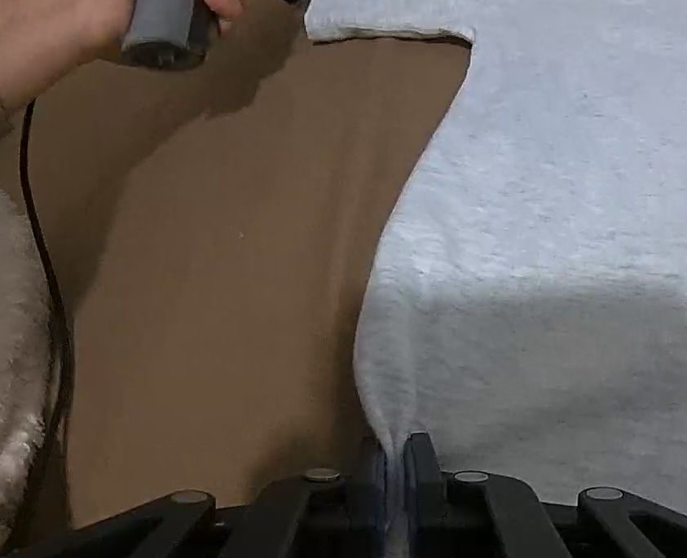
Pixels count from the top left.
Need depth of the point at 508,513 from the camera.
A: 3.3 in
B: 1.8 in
A
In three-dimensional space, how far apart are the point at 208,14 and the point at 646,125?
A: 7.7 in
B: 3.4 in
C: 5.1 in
A
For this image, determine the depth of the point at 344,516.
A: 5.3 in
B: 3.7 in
B
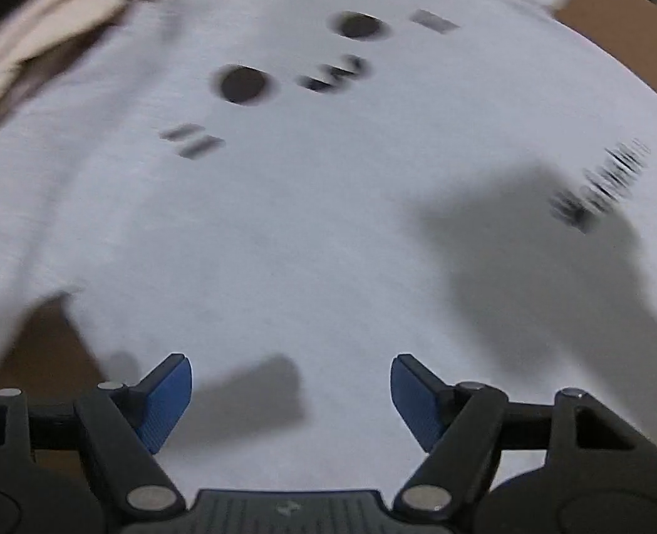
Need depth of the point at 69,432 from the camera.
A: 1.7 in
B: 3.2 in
B
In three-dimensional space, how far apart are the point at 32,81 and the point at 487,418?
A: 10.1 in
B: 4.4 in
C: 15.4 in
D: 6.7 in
C
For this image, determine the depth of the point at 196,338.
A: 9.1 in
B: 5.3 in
A
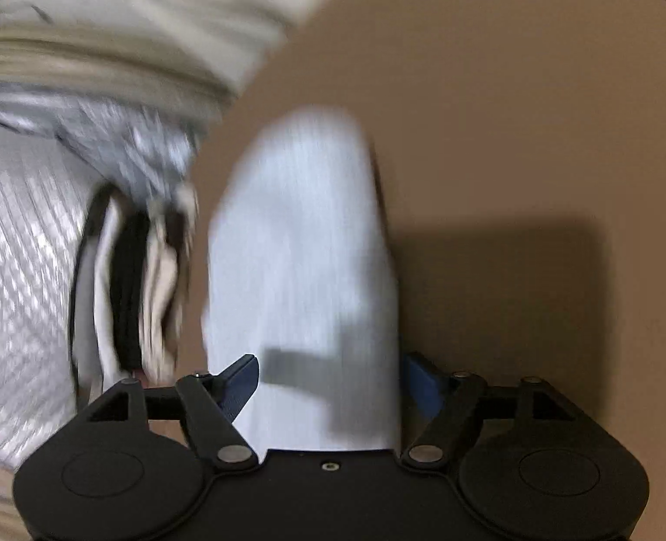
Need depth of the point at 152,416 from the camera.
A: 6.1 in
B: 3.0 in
B
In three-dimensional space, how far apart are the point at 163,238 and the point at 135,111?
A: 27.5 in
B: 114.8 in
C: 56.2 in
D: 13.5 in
A
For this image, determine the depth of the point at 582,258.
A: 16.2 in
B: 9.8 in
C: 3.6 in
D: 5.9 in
C
